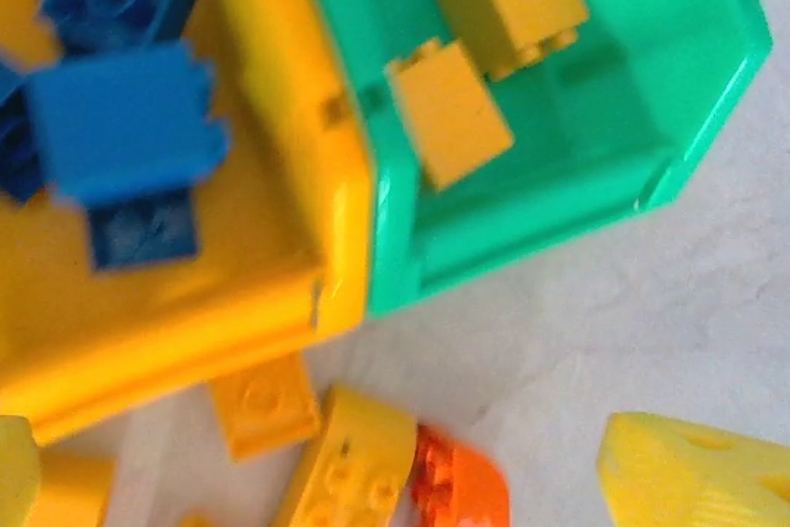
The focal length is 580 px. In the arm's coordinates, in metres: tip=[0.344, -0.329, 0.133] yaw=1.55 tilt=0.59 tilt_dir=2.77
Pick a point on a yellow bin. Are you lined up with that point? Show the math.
Yellow bin: pixel (278, 122)
Where the gripper would land: (246, 363)
Offset right in the picture ≈ 0.004 m
Offset up in the picture ≈ 0.069 m
Picture right, in the arm's axes = (cos(yaw), sin(yaw)) = (cos(1.55), sin(1.55)) = (0.021, 1.000)
Picture up, in the arm's axes = (-sin(yaw), cos(yaw)) = (-1.000, 0.021)
Move = offset right * picture right + offset up * picture up = 0.004 * (0.021, 1.000) + 0.069 * (-1.000, 0.021) = (-0.069, 0.005) m
Goal = tip + move = (0.344, -0.329) + (-0.069, 0.005) = (0.275, -0.324) m
Length of the move = sqrt((-0.069)^2 + 0.005^2) = 0.069 m
Lined up (within 0.02 m)? 0.069 >= 0.02, so no
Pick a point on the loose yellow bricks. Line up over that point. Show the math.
Loose yellow bricks: pixel (343, 476)
Where the gripper would land: (246, 363)
Offset right in the picture ≈ 0.030 m
Offset up in the picture ≈ -0.036 m
Picture right, in the arm's axes = (cos(yaw), sin(yaw)) = (cos(1.55), sin(1.55)) = (0.021, 1.000)
Picture up, in the arm's axes = (-sin(yaw), cos(yaw)) = (-1.000, 0.021)
Move = offset right * picture right + offset up * picture up = 0.030 * (0.021, 1.000) + (-0.036) * (-1.000, 0.021) = (0.037, 0.029) m
Goal = tip + move = (0.344, -0.329) + (0.037, 0.029) = (0.381, -0.300) m
Length of the move = sqrt(0.037^2 + 0.029^2) = 0.047 m
Lined up before moving (within 0.02 m)? 0.047 >= 0.02, so no
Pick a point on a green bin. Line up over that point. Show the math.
Green bin: pixel (674, 65)
Where the gripper would land: (246, 363)
Offset right in the picture ≈ 0.125 m
Offset up in the picture ≈ 0.091 m
Picture right, in the arm's axes = (cos(yaw), sin(yaw)) = (cos(1.55), sin(1.55)) = (0.021, 1.000)
Picture up, in the arm's axes = (-sin(yaw), cos(yaw)) = (-1.000, 0.021)
Move = offset right * picture right + offset up * picture up = 0.125 * (0.021, 1.000) + 0.091 * (-1.000, 0.021) = (-0.088, 0.127) m
Goal = tip + move = (0.344, -0.329) + (-0.088, 0.127) = (0.256, -0.202) m
Length of the move = sqrt((-0.088)^2 + 0.127^2) = 0.155 m
Lined up before moving (within 0.02 m)? 0.155 >= 0.02, so no
